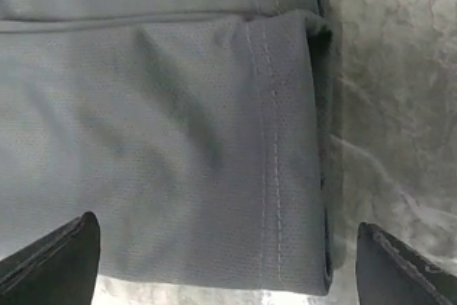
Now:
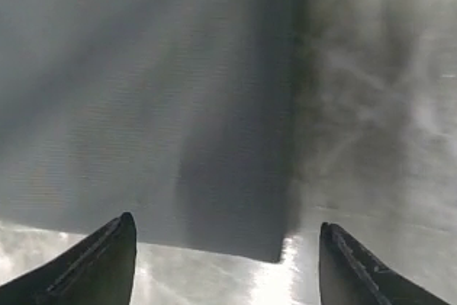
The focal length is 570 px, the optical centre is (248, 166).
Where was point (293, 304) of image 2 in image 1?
hidden
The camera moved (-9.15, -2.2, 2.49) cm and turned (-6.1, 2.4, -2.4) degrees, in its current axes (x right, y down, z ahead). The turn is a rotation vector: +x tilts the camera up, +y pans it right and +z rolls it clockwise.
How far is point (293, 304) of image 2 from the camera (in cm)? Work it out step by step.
Same point in image 1: hidden, so can't triangulate
Depth by eye ≈ 19.3 cm
